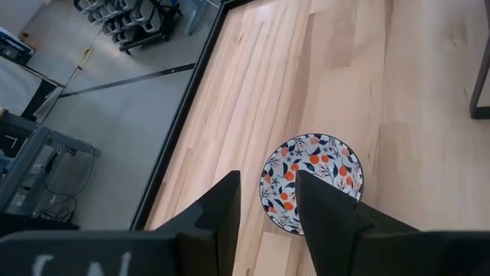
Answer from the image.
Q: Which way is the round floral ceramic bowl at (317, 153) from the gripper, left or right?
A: Right.
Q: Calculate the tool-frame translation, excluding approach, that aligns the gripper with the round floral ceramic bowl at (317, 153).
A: Right by 8.0 centimeters, then down by 7.0 centimeters.
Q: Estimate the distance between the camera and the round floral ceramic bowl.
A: 32.0 centimeters.
